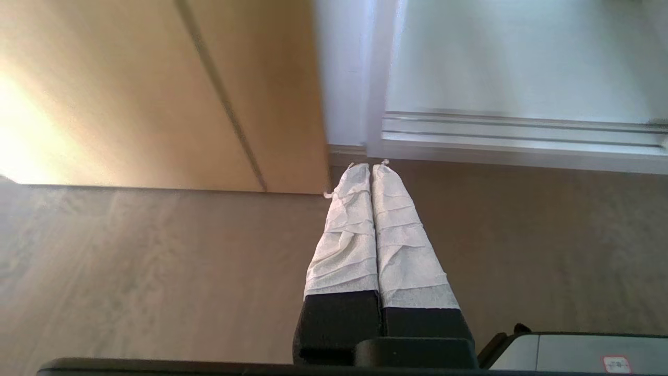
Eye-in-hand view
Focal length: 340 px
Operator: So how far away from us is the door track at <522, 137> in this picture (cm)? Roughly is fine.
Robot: 83 centimetres
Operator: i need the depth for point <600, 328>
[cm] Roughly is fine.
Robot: 70 centimetres
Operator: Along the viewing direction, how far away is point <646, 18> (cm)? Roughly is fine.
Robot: 102 centimetres
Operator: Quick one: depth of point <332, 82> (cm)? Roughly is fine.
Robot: 66 centimetres
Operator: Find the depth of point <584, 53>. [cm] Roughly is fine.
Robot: 96 centimetres
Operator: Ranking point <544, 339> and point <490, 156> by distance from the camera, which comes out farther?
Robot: Point <490, 156>
